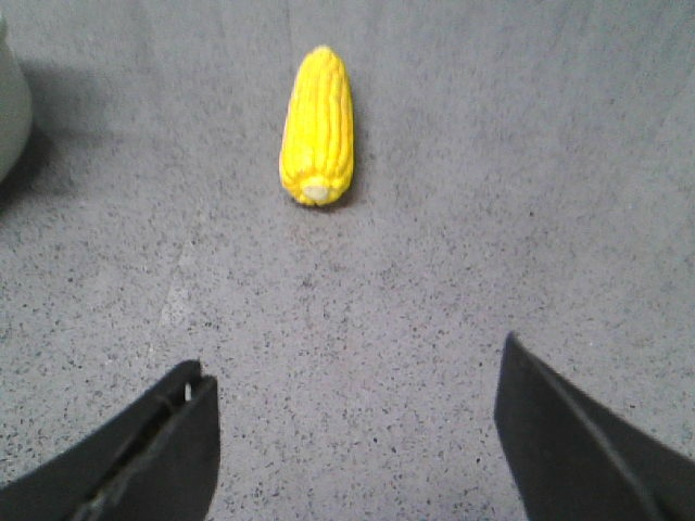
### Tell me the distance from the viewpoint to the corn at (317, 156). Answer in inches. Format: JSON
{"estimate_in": 13.9}

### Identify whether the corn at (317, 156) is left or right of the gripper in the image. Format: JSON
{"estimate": "left"}

